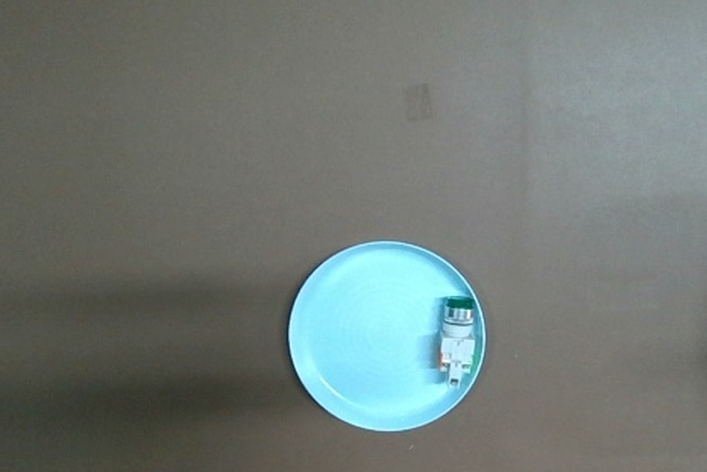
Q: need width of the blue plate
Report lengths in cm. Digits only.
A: 18.6
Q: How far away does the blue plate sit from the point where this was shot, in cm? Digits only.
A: 56.4
